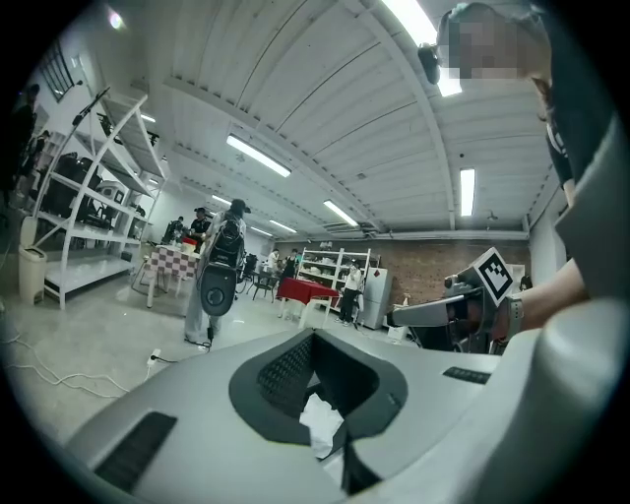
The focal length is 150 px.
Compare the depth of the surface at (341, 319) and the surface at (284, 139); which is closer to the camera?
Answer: When the surface at (341, 319) and the surface at (284, 139) are compared by distance to the camera, the closer is the surface at (284, 139).
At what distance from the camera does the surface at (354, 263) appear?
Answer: Measured from the camera, the surface at (354, 263) is 3.84 m away.
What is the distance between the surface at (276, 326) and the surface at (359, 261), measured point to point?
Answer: distance from the surface at (276, 326) to the surface at (359, 261) is roughly 3.25 m
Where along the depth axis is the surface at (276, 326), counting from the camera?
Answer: Relative to the camera, the surface at (276, 326) sits at a depth of 2.35 m.
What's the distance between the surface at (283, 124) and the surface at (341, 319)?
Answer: The estimated distance from the surface at (341, 319) to the surface at (283, 124) is 4.32 m.
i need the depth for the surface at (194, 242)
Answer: The camera is separated from the surface at (194, 242) by 1.73 m.
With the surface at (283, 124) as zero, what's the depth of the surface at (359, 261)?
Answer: From the viewpoint, the surface at (359, 261) is farther than the surface at (283, 124) by approximately 2.76 m.
